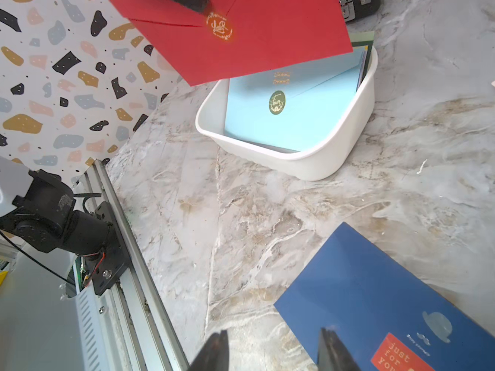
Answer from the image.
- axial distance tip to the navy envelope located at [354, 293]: 4.2 inches
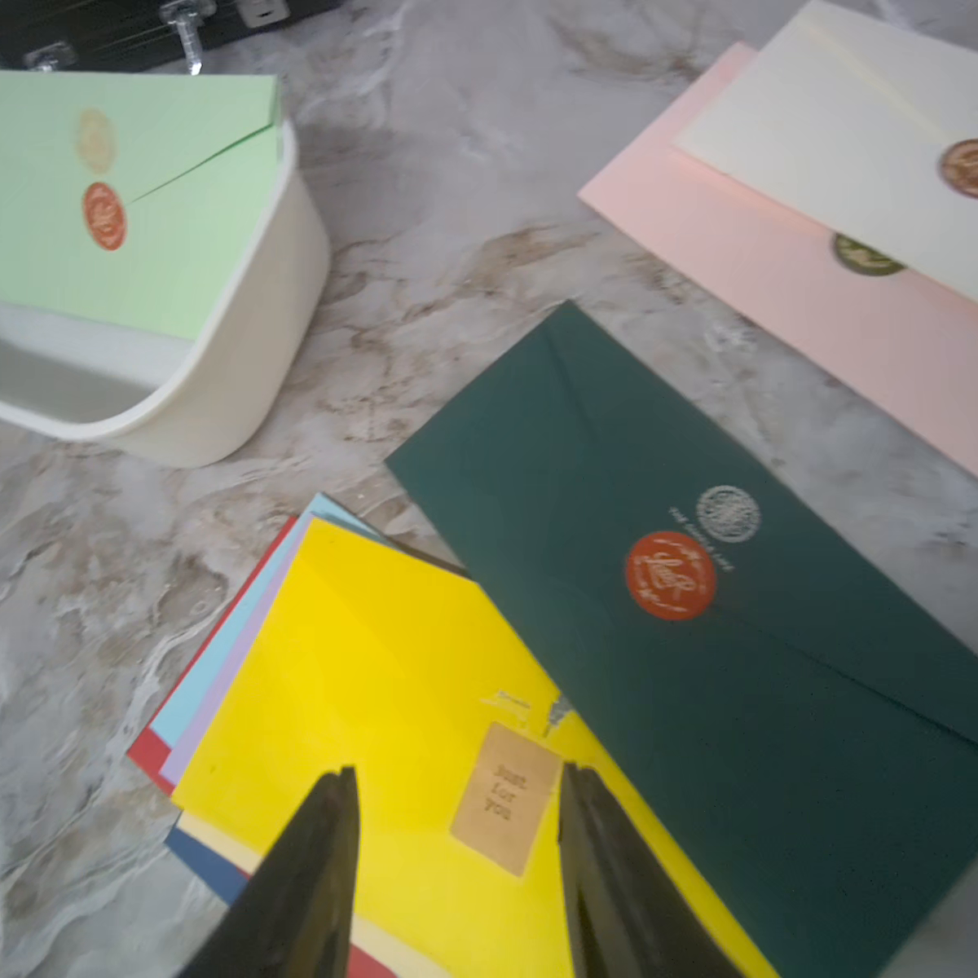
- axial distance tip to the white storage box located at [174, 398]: 5.1 inches
